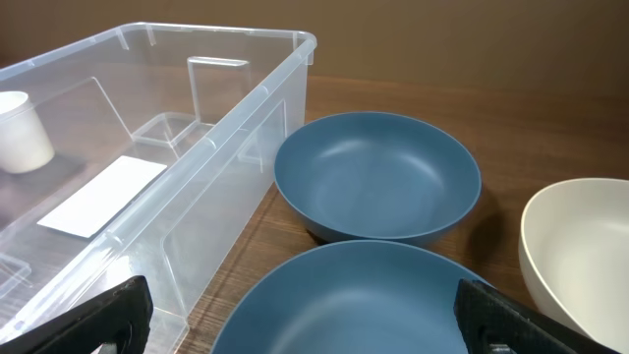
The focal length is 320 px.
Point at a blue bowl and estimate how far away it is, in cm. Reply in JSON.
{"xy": [378, 176], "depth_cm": 37.7}
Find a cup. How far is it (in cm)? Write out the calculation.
Position in the image: (27, 151)
Edge pixels: (27, 93), (27, 171)
Apparent span = 171 − 93 = 78 px
True span ≈ 8.2 cm
Depth = focal length × true span / apparent span = 320 × 8.2 / 78 = 33.6 cm
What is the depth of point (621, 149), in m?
0.41
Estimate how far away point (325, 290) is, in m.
0.24
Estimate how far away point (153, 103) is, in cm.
46.8
